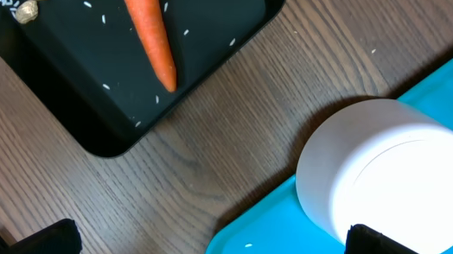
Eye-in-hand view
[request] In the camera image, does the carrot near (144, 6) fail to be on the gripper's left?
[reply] no
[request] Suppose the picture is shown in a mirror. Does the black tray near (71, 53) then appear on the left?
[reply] no
